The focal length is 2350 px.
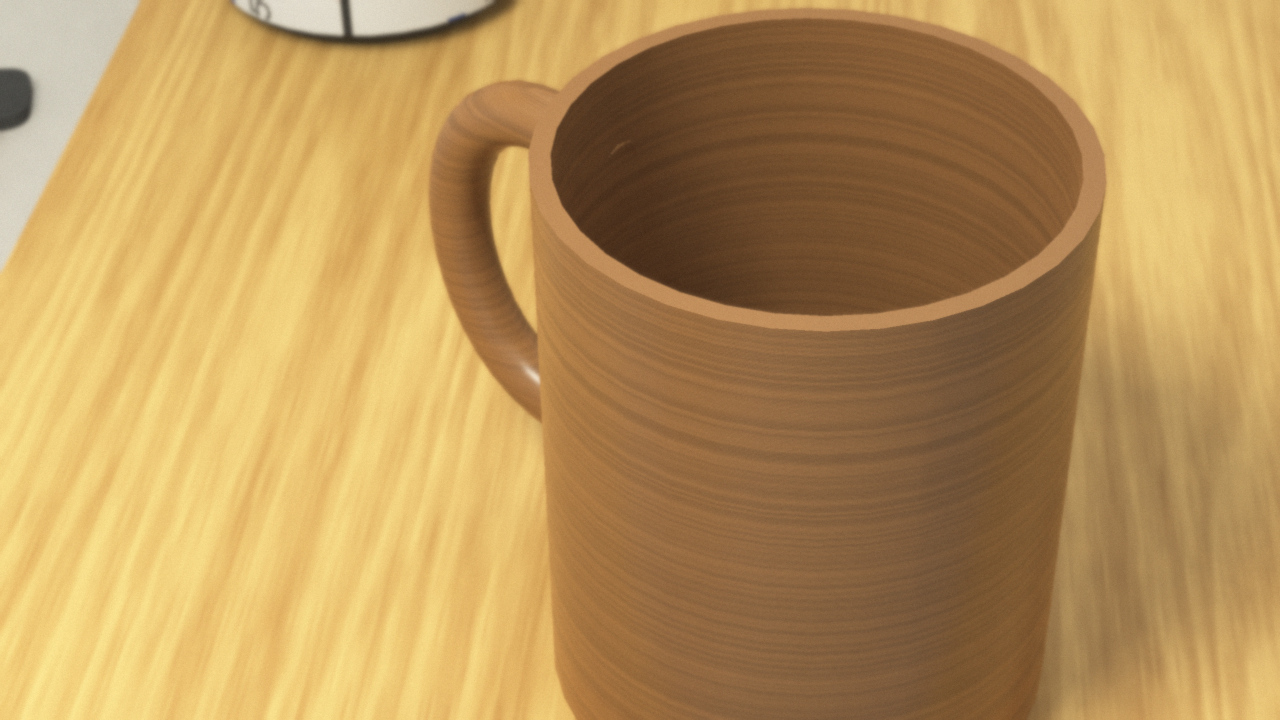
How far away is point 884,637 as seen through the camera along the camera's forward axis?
31.6cm

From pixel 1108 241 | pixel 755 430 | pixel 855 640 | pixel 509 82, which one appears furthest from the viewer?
pixel 1108 241

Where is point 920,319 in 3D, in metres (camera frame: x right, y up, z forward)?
(0.034, 0.005, 0.283)

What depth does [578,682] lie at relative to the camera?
34.8 centimetres

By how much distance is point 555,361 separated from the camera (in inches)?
12.36

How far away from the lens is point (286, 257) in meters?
0.449

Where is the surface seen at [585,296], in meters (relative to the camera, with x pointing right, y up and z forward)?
(-0.007, 0.008, 0.297)

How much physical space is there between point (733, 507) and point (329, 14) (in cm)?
23.0

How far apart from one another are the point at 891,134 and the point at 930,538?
0.070m

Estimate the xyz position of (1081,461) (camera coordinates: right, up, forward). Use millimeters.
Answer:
(75, -17, 400)

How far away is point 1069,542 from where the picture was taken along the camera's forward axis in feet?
1.260

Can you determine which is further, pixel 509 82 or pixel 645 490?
pixel 509 82

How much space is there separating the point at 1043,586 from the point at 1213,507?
66 mm

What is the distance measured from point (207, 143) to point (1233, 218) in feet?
0.673

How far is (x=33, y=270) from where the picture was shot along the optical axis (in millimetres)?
447

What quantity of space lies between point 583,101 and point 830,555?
72 millimetres

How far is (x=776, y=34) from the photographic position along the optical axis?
13.39 inches

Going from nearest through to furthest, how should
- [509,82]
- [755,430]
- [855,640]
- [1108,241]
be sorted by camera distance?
1. [755,430]
2. [855,640]
3. [509,82]
4. [1108,241]

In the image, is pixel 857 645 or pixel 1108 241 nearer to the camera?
pixel 857 645

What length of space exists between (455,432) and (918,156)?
0.104 metres

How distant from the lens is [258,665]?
365mm

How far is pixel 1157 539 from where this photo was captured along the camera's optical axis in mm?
384
